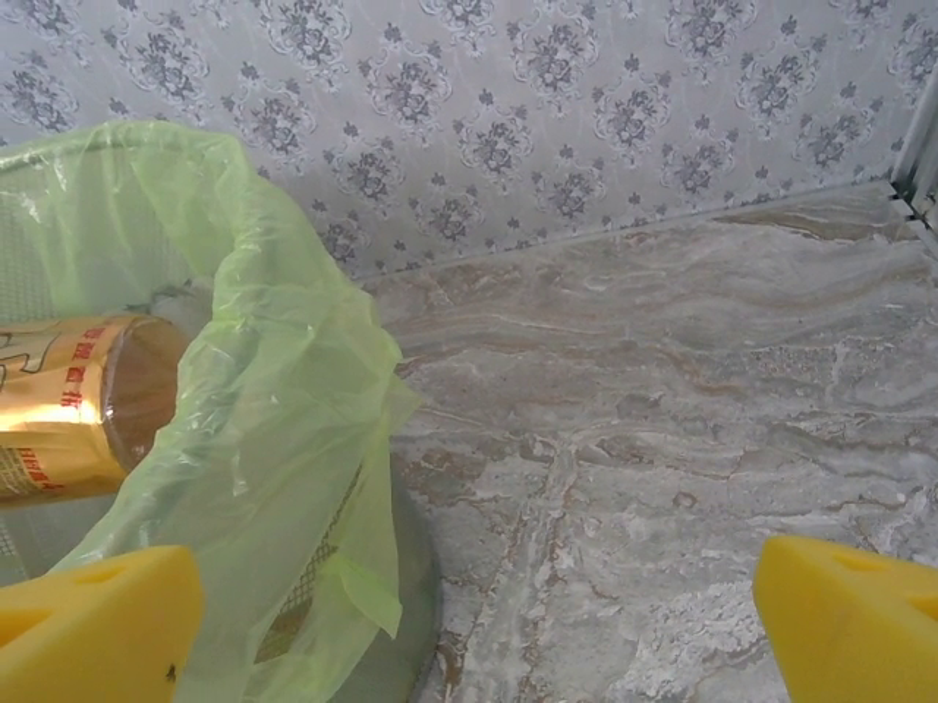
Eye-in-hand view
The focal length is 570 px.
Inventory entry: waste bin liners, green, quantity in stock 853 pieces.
Operator: left/right distance from the fingertips to the amber bottle at pixel [74, 410]
Measure in inches. Round it.
Robot: 5 left
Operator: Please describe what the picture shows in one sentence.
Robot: The picture shows a bin lined with a thin green plastic bag and holding a container with a gold label, standing on a marbled floor near a wall with floral wallpaper, with two yellow gripper fingers at the lower edges.
Operator: how far away is the amber bottle at pixel [74, 410] from the camera in this shot
Measure in inches. Round it. Number only.
Robot: 7
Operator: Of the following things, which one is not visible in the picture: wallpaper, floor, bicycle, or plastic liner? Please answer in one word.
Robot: Bicycle
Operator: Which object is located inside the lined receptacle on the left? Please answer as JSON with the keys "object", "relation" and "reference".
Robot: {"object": "container with a gold label", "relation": "in", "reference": "bin"}
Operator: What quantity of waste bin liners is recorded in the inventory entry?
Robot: The recorded quantity is 853 pieces.
